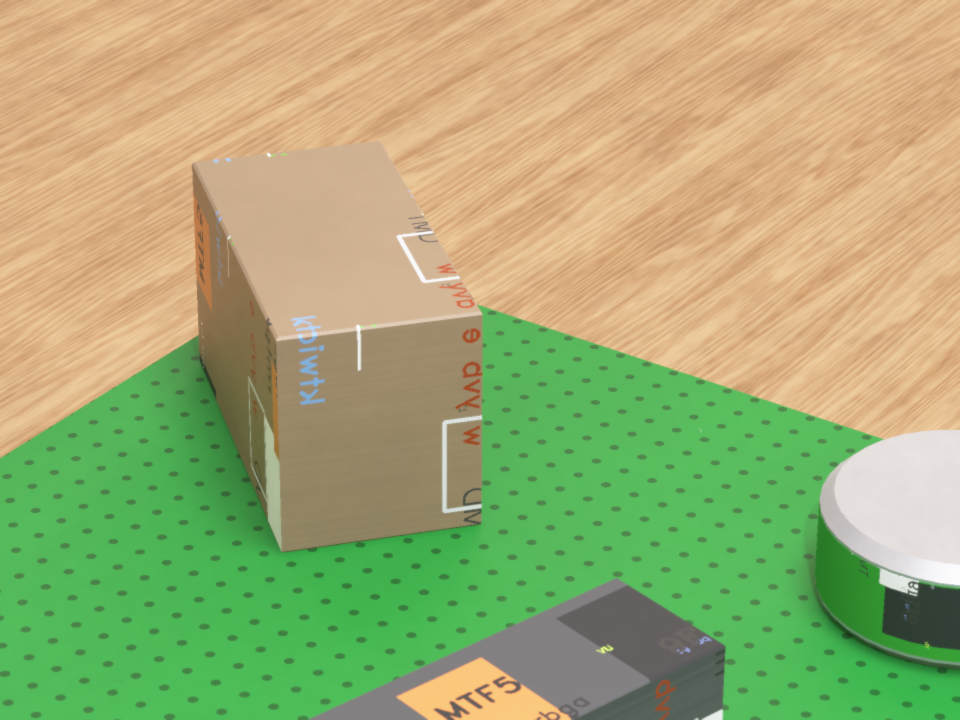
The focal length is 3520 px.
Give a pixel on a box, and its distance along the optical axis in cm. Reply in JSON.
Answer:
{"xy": [338, 345], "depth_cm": 103.3}

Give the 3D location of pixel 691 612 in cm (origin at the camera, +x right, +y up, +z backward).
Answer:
(6.2, -7.4, -103.5)

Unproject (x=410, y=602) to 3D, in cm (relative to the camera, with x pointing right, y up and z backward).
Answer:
(-2.1, -7.2, -103.9)

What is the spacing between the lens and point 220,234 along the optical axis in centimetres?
109.6

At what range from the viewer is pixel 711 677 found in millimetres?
949

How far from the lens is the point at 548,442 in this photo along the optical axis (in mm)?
1122

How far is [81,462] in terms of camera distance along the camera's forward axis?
43.68 inches

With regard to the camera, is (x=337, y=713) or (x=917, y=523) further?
(x=917, y=523)

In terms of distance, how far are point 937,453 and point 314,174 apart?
221 millimetres

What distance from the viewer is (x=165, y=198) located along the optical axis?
106.15 inches

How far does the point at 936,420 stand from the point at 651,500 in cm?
133.8

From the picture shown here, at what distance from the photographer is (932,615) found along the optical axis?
0.998m

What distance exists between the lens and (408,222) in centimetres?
109.3

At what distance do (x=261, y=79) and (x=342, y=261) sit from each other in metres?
1.836

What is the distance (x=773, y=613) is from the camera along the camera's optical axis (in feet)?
3.396

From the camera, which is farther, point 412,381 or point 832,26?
point 832,26

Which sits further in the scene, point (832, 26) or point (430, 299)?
point (832, 26)

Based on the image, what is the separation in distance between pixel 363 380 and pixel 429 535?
60 millimetres
